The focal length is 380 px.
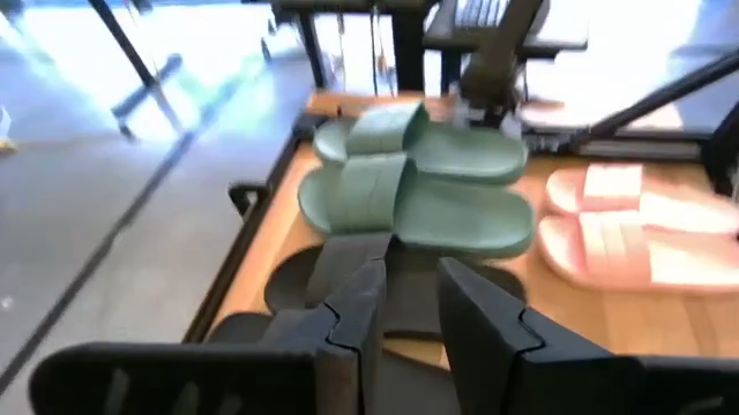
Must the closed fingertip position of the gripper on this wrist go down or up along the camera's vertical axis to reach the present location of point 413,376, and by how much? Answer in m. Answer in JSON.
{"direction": "down", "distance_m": 0.110}

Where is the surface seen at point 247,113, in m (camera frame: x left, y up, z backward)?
(0.802, 0.635, -2.391)

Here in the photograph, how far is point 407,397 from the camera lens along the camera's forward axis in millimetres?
278

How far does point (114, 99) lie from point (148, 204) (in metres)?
1.27

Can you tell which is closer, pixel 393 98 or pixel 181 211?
pixel 393 98

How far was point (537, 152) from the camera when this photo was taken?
2.248 feet

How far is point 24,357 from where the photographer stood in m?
1.45

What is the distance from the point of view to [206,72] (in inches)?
110.76

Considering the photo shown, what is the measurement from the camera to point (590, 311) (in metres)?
0.49

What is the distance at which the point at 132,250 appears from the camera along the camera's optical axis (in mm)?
1754

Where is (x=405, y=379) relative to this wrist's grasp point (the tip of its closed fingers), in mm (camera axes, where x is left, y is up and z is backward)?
(-16, -111, -180)

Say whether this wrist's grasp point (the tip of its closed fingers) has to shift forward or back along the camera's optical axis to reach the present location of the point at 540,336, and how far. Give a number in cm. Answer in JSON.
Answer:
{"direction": "back", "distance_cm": 4.6}

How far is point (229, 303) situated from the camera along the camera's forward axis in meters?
0.55

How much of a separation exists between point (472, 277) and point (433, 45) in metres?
0.87

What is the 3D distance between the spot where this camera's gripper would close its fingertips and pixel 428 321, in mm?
230

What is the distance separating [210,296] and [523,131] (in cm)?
61.2

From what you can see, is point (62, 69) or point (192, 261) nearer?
point (192, 261)

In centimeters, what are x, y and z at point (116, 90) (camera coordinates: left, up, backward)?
(191.7, 91.2, -276.3)

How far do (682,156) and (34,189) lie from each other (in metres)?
2.89

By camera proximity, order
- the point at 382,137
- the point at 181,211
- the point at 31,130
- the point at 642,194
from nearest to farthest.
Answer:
the point at 382,137 → the point at 642,194 → the point at 181,211 → the point at 31,130

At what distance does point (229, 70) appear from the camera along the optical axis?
109.90 inches

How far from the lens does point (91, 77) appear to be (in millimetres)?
2936

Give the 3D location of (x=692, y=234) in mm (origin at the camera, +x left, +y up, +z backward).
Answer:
(-442, -31, -512)

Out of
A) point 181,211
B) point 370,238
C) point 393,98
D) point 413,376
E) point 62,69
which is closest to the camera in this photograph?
point 413,376

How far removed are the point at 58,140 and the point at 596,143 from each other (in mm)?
3042

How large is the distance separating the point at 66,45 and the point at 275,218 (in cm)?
402.3

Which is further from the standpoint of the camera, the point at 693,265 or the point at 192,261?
the point at 192,261
